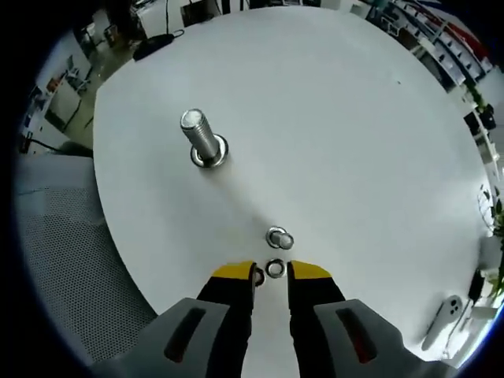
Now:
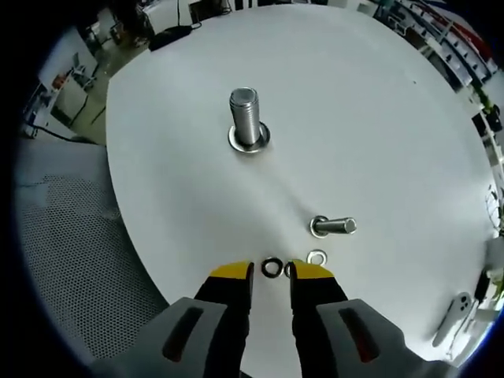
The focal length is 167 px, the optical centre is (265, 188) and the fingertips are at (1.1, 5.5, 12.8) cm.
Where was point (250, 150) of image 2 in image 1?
[211, 164]
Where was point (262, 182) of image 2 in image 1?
[225, 194]
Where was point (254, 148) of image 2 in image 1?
[214, 162]
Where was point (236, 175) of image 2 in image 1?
[200, 188]
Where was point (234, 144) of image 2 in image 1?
[196, 159]
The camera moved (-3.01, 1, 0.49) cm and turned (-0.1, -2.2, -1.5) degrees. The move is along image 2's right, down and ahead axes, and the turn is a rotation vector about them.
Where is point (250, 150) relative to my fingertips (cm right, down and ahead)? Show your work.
In image 1: (211, 164)
Lens distortion: too large to triangulate
Depth ≈ 14.0 cm
Right of the camera = (x - centre x) * depth / focal length = (250 - 265) * 14.0 / 167 = -1.3 cm
Down from the camera = (y - centre y) * depth / focal length = (150 - 188) * 14.0 / 167 = -3.2 cm
Offset = (right, down, depth) - fingertips = (-1.3, -3.2, 14.0) - (1.1, 5.5, 12.8) = (-2.4, -8.7, 1.2) cm
Would closing now pinch that exact spot? no
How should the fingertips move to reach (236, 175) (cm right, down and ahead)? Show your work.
In image 1: (200, 188)
Lens distortion: too large to triangulate
Depth ≈ 15.1 cm
Right of the camera = (x - centre x) * depth / focal length = (236 - 265) * 15.1 / 167 = -2.6 cm
Down from the camera = (y - centre y) * depth / focal length = (175 - 188) * 15.1 / 167 = -1.2 cm
Offset = (right, down, depth) - fingertips = (-2.6, -1.2, 15.1) - (1.1, 5.5, 12.8) = (-3.7, -6.7, 2.3) cm
Would closing now pinch that exact spot? no
